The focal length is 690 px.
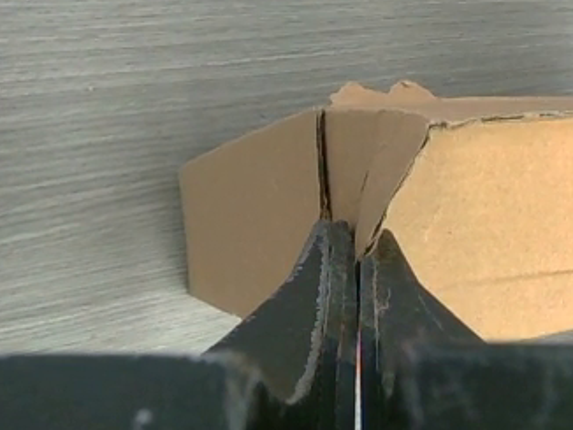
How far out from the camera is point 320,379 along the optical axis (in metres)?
0.073

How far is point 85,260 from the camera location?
31.6 centimetres

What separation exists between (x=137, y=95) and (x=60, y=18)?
47mm

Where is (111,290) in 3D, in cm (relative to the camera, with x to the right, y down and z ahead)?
(-7.6, 3.3, 32.0)

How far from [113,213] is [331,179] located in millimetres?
182

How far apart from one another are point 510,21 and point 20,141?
28.3 cm

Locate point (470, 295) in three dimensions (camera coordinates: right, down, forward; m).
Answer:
(0.046, 0.020, 0.172)

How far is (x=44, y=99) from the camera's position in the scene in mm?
313

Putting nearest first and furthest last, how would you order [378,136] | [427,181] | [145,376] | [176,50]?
1. [145,376]
2. [378,136]
3. [427,181]
4. [176,50]

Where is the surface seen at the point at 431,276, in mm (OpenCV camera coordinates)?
(36, 15, 169)

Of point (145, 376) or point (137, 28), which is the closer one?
point (145, 376)

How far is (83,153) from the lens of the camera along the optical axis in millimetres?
317

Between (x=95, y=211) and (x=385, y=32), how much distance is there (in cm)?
18.0

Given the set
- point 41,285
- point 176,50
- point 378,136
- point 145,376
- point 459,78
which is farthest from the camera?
point 459,78

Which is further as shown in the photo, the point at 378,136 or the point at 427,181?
the point at 427,181

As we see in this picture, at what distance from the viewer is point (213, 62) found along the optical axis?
1.114 ft

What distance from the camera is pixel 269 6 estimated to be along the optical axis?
0.351 m

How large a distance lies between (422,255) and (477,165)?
2.7 centimetres

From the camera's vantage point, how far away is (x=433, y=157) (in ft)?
0.550

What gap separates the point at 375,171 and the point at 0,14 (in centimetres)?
23.1

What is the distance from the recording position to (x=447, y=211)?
16.9 cm

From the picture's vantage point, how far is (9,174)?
0.307 m

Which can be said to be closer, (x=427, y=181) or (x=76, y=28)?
(x=427, y=181)
